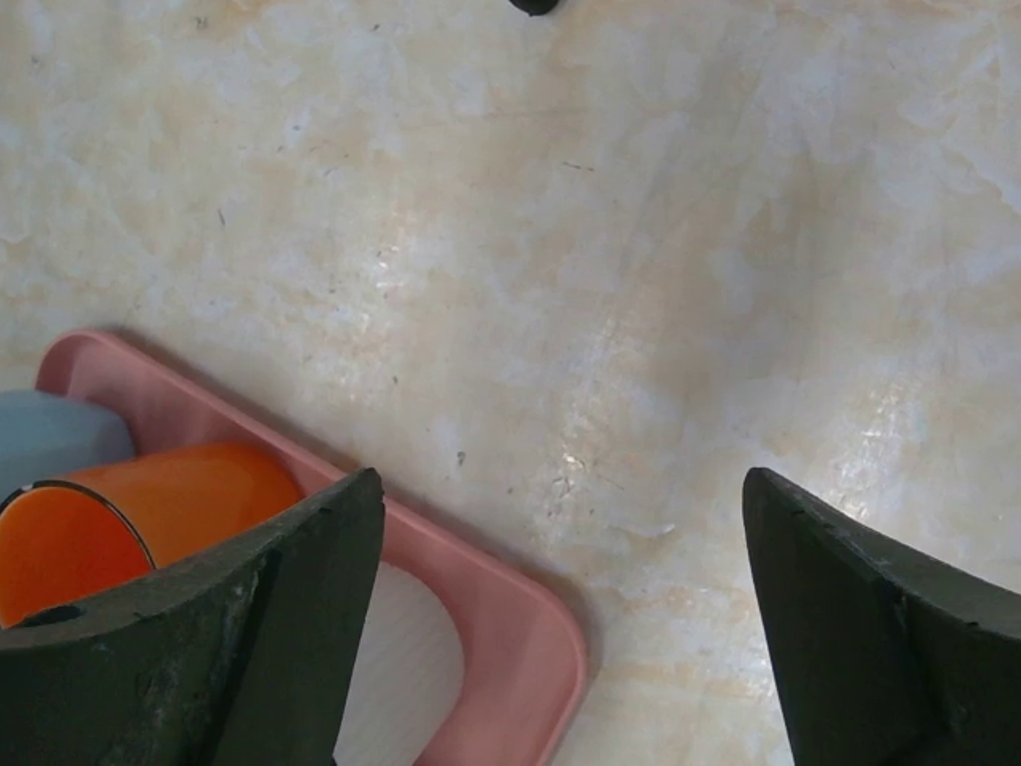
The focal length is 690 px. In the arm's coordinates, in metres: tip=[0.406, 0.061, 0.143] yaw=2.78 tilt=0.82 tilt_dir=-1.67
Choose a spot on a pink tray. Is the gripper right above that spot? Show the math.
Pink tray: pixel (508, 722)
Going straight down, the gripper lands at: (654, 413)
Error right in the picture ~ -0.064 m
Error up in the picture ~ -0.141 m
Picture right, in the arm's axes = (cos(yaw), sin(yaw)) = (cos(2.78), sin(2.78)) = (-0.935, 0.354)
Picture up, in the arm's axes = (-sin(yaw), cos(yaw)) = (-0.354, -0.935)
Move = error right * picture right + error up * picture up = -0.064 * (-0.935, 0.354) + (-0.141) * (-0.354, -0.935) = (0.110, 0.109) m
New position = tip + move = (0.406, 0.061) + (0.110, 0.109) = (0.516, 0.170) m
Length of the move = sqrt(0.110**2 + 0.109**2) = 0.155 m
Lined up (within 0.02 m)? 0.155 >= 0.02, so no
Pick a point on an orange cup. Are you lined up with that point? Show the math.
Orange cup: pixel (189, 511)
Going straight down, the gripper lands at: (654, 413)
Error right in the picture ~ -0.168 m
Error up in the picture ~ -0.037 m
Picture right, in the arm's axes = (cos(yaw), sin(yaw)) = (cos(2.78), sin(2.78)) = (-0.935, 0.354)
Picture up, in the arm's axes = (-sin(yaw), cos(yaw)) = (-0.354, -0.935)
Move = error right * picture right + error up * picture up = -0.168 * (-0.935, 0.354) + (-0.037) * (-0.354, -0.935) = (0.170, -0.025) m
New position = tip + move = (0.406, 0.061) + (0.170, -0.025) = (0.576, 0.036) m
Length of the move = sqrt(0.170**2 + (-0.025)**2) = 0.172 m
Lined up (within 0.02 m)? 0.172 >= 0.02, so no
